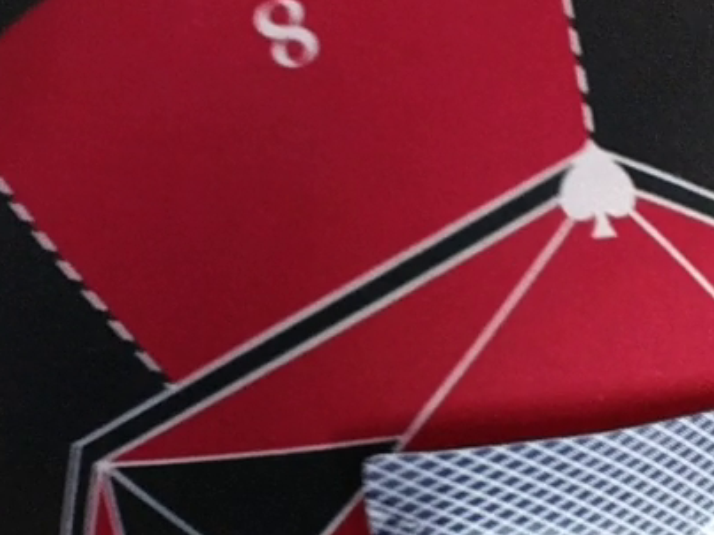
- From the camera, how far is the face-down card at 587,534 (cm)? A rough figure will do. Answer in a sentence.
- I'd estimate 10 centimetres.
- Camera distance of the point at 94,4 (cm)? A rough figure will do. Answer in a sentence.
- The camera is 10 centimetres from the point at 94,4.
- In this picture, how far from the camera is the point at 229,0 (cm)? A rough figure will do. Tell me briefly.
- 10 centimetres from the camera.
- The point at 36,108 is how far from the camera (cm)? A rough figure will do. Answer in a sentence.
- The camera is 10 centimetres from the point at 36,108.
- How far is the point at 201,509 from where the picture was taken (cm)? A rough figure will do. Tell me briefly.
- Looks like 11 centimetres.
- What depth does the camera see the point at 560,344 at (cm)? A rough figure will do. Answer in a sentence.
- It's 11 centimetres away.
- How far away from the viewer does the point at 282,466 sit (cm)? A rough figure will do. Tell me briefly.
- About 11 centimetres.
